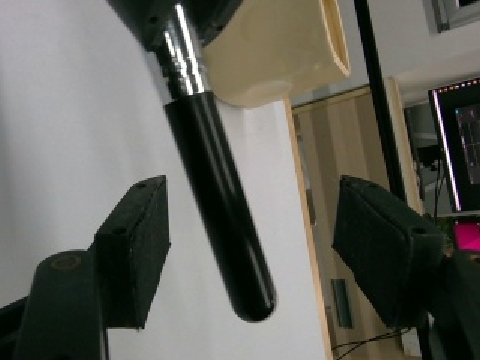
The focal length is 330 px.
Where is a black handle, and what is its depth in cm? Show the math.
Position in the image: (192, 110)
Edge pixels: (187, 97), (258, 320)
Apparent size = √((258 - 187)² + (320 - 97)²) = 234 px
Physical size ≈ 7.7 cm
Distance from the camera = focal length · physical size / apparent size = 330 · 7.7 / 234 = 10.9 cm
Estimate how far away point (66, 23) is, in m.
0.178
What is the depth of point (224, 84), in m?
0.282
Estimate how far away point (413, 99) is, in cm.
178.8
